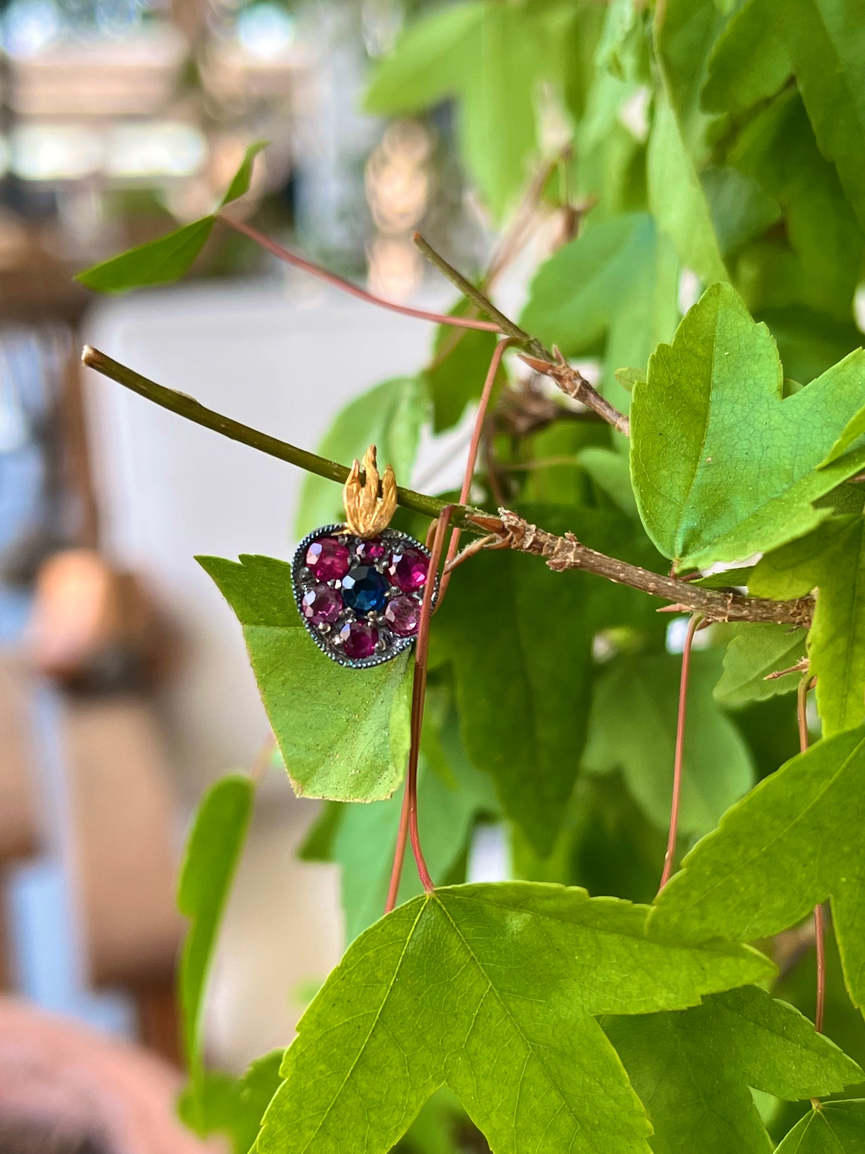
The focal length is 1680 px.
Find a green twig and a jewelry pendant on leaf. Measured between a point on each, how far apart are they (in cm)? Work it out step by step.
Green twig: pixel (254, 435), depth ≈ 13.7 cm
Jewelry pendant on leaf: pixel (361, 575), depth ≈ 14.5 cm
Difference in the image plane ≈ 1.4 cm
Depth difference = 14.5 - 13.7 = 0.8 cm
Total distance = √(difference in the image plane² + depth difference²) = √(1.4² + 0.8²) = 1.6 cm
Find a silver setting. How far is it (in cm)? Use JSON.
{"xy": [348, 615], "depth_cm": 14.4}
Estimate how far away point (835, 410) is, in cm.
13.6
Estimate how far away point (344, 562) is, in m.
0.145
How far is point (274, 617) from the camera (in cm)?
14.7
